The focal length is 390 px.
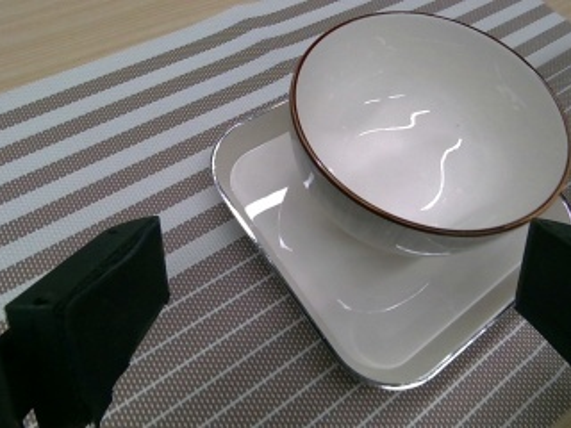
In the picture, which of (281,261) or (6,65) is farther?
(6,65)

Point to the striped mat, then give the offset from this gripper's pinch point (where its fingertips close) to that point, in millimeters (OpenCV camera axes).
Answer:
(61,168), offset (-135, -32, 100)

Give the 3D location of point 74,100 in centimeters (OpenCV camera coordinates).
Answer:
(-12.3, -6.6, 23.3)

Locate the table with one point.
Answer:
(34, 45)

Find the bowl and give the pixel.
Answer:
(429, 134)

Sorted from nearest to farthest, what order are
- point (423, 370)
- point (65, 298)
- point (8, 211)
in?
point (65, 298) → point (423, 370) → point (8, 211)

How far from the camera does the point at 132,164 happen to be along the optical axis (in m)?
0.215

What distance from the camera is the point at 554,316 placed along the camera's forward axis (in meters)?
0.080

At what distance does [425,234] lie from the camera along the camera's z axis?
13.2 cm

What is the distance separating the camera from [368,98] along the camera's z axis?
0.609 ft

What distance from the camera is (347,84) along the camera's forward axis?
18.1 cm

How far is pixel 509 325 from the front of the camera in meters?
0.185

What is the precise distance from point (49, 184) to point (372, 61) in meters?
0.176

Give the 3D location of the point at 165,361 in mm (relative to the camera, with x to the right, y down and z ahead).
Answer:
(-52, 64, 172)

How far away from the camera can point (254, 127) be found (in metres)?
0.213

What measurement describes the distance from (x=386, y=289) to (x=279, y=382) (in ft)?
0.219

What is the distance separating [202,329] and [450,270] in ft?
0.413

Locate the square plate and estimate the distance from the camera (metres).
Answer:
[355,312], 0.183 metres

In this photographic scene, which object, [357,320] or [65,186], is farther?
[65,186]

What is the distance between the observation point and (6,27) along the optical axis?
256 millimetres

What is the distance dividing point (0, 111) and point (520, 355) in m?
0.305
